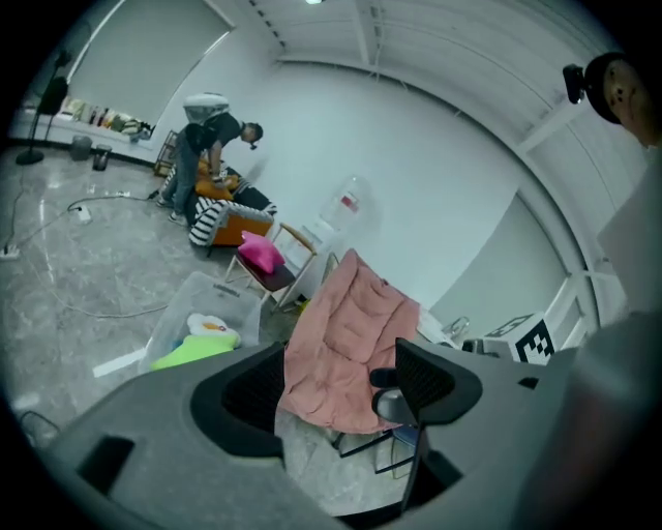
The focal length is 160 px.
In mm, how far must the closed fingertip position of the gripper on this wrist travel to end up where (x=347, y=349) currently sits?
822

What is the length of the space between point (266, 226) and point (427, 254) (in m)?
1.62

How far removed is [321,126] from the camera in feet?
4.55

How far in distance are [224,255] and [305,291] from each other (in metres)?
0.91

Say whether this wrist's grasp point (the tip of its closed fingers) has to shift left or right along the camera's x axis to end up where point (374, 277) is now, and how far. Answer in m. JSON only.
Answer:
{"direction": "right", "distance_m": 0.225}

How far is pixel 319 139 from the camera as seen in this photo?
1.41 meters

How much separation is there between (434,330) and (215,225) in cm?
182.9

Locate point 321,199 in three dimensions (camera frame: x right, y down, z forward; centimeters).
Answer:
(-15.6, -65.3, 146.5)

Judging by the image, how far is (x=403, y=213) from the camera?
1.27m

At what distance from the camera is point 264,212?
148.3 centimetres

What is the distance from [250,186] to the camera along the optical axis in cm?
165.7

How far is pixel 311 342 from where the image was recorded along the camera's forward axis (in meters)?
0.49

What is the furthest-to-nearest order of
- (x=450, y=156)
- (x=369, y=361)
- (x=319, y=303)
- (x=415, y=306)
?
1. (x=450, y=156)
2. (x=415, y=306)
3. (x=369, y=361)
4. (x=319, y=303)

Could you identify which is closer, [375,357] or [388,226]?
[375,357]

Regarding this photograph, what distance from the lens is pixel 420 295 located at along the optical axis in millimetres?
1308

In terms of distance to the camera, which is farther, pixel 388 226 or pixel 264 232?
pixel 264 232

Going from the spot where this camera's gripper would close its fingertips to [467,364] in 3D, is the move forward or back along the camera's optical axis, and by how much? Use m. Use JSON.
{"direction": "back", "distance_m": 0.065}

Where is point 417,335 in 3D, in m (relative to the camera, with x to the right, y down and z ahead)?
(0.499, 0.438, 0.865)

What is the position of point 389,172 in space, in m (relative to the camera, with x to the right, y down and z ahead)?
(0.475, -0.847, 1.260)

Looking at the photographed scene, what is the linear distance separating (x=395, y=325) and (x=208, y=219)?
1.56 meters

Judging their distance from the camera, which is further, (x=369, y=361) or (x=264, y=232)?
(x=264, y=232)

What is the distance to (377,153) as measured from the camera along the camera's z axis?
1.27 meters

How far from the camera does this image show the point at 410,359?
0.229 feet

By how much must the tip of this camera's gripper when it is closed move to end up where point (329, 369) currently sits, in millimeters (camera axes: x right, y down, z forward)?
(-45, 455, 576)

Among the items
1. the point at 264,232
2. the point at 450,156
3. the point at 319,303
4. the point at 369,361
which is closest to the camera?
the point at 319,303

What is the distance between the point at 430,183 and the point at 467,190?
35.3 cm

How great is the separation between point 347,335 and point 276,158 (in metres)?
1.96
